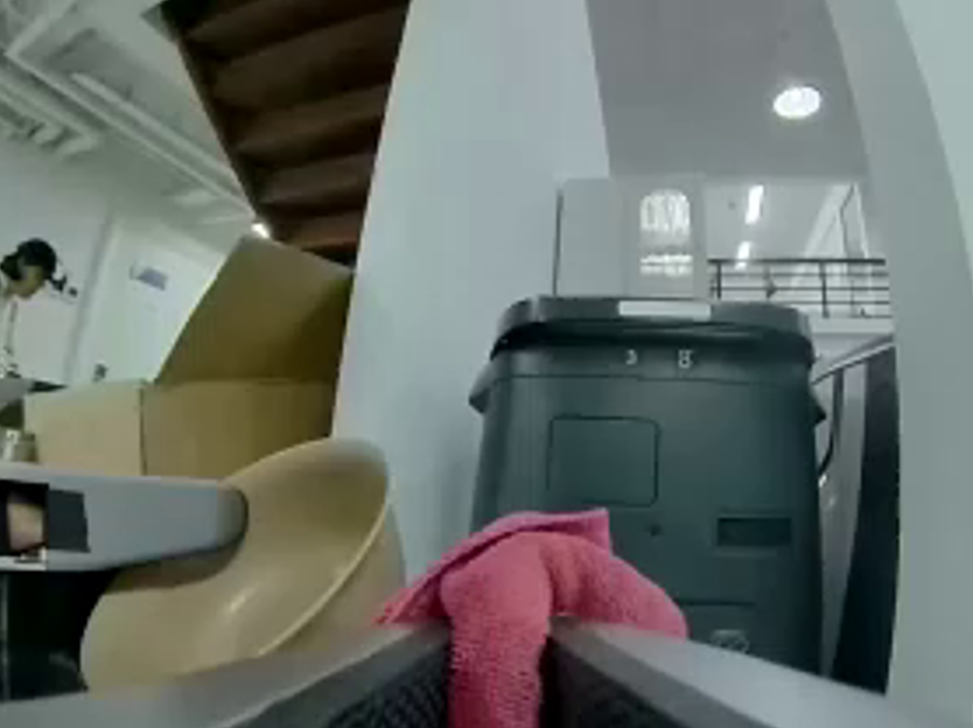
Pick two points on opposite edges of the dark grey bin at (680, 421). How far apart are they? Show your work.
Real span ≈ 50.5 cm
Edge pixels: (477, 484), (813, 484)
Span in pixels = 813 − 477 = 336 px
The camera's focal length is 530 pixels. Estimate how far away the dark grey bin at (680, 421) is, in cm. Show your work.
Depth = focal length × real span / span in pixels = 530 × 50.5 / 336 = 79.7 cm
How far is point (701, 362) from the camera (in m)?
0.747
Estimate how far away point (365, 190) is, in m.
2.265
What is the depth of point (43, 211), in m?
2.625
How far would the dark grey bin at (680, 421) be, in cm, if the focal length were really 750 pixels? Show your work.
Depth = focal length × real span / span in pixels = 750 × 50.5 / 336 = 112.7 cm
